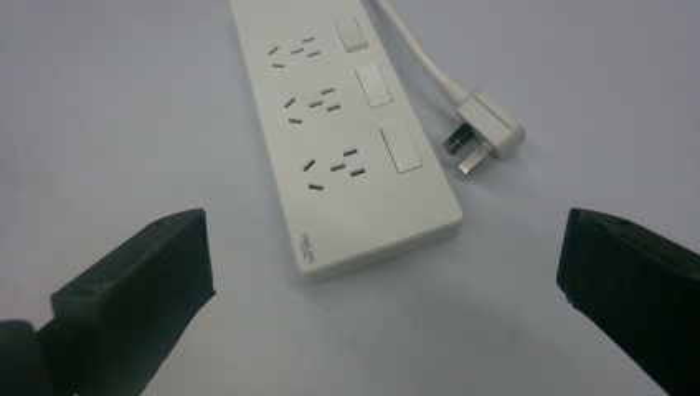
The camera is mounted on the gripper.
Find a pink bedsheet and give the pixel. No pink bedsheet in this image.
